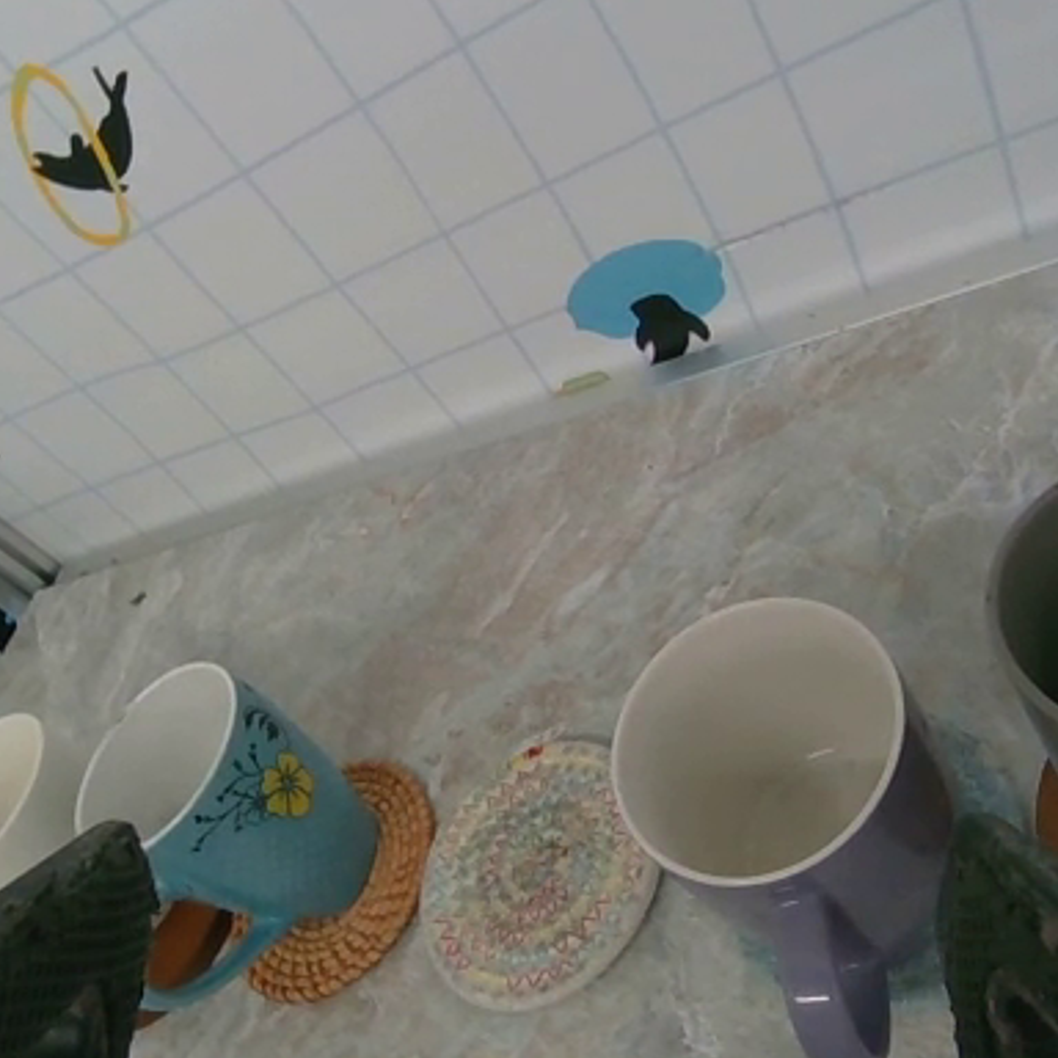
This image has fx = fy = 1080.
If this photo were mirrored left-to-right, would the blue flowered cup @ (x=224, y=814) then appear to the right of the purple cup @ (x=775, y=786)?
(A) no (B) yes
(B)
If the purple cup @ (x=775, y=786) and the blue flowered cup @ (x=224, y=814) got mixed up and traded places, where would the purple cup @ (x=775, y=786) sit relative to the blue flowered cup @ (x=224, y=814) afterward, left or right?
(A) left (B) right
(A)
